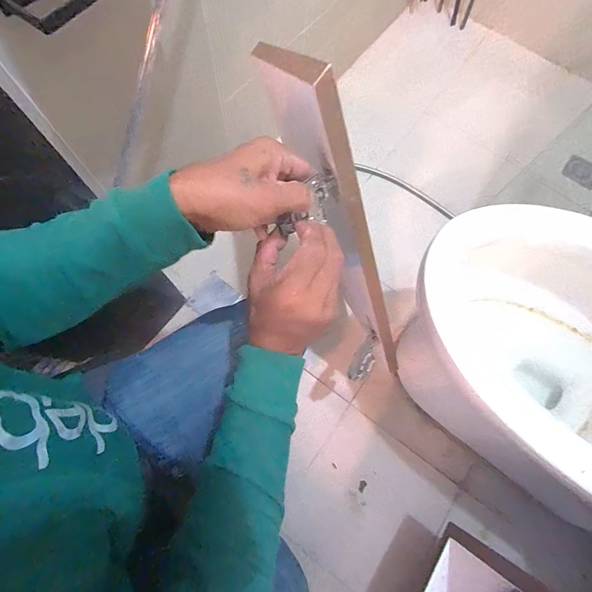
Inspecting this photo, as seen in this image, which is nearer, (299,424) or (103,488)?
(103,488)

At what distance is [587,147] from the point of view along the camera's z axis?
3.453 feet

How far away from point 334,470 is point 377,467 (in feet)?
0.31

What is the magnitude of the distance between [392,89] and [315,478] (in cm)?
121.9

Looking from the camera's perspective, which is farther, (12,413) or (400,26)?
(400,26)

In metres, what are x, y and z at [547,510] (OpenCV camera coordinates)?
(0.536, 0.456, 0.690)

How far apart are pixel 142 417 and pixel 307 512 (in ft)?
1.56

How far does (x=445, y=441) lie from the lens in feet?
2.46

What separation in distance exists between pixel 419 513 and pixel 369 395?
27.0cm

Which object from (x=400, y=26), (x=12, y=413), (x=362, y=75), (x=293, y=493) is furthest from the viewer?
(x=400, y=26)

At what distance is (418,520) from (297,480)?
0.27 meters

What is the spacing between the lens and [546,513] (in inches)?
26.83

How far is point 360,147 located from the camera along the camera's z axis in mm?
1011

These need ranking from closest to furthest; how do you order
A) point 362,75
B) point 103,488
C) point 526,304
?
point 103,488 → point 526,304 → point 362,75

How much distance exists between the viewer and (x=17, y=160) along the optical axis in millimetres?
296

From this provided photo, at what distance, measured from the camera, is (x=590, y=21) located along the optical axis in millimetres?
1103

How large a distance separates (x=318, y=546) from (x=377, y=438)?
0.27m

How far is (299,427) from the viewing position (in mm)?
744

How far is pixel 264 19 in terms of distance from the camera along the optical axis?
0.62 meters

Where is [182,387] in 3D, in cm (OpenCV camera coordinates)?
(-16.2, 13.0, 46.3)

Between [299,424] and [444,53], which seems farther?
[444,53]

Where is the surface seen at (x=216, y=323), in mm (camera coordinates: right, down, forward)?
(-128, 44, 522)

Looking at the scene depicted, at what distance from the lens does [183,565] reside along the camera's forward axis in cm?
28.0
